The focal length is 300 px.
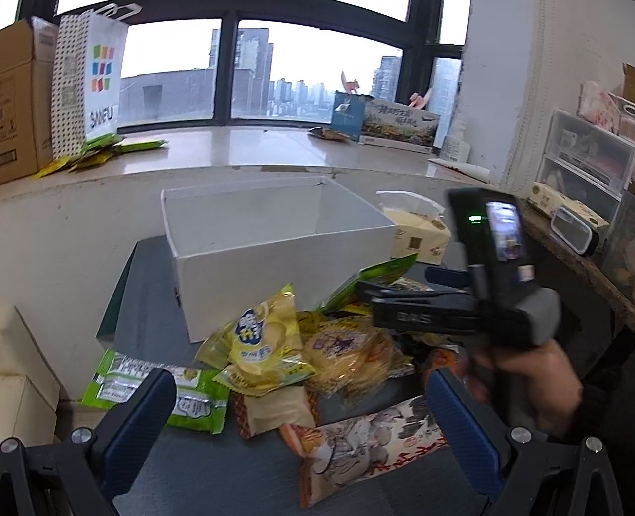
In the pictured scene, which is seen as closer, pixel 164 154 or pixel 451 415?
pixel 451 415

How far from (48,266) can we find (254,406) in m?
0.549

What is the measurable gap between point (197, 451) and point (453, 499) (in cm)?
25.1

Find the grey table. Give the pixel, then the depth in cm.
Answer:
(220,508), 17.7 cm

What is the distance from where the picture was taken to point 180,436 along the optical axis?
22.8 centimetres

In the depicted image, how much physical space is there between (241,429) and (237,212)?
34.5 centimetres

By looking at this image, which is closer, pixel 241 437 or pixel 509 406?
pixel 509 406

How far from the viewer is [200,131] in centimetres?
81.8

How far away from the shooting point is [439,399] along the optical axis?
0.313ft

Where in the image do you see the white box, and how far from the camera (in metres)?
(279,257), 0.326 metres

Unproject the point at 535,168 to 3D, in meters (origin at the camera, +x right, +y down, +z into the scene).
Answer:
(0.715, -0.306, 0.777)

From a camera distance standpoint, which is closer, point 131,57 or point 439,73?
point 131,57

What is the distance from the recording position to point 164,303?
0.377 m

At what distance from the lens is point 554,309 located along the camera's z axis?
17.8 centimetres

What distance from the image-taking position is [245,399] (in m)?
0.265

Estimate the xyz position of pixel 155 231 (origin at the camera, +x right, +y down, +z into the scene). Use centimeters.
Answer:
(-30.5, -5.5, 51.7)

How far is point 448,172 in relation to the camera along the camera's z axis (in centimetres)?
79.3

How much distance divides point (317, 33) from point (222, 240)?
0.898 m

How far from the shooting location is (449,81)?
0.938 meters
